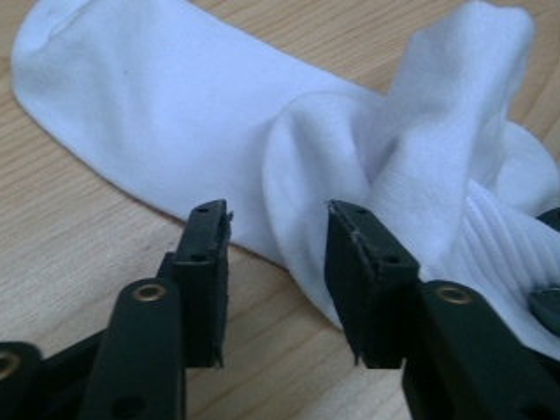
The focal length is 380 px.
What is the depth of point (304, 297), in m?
0.116
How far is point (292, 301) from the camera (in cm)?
11.5
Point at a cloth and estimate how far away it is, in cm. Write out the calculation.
Position in the image: (197, 116)
Opposite edges: (13, 85), (558, 190)
Span in the image = sqrt((558 - 13)**2 + (190 - 85)**2) = 555 px
True span ~ 18.3 cm
Depth = focal length * true span / span in the image = 380 * 18.3 / 555 = 12.5 cm
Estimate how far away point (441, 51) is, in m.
0.093
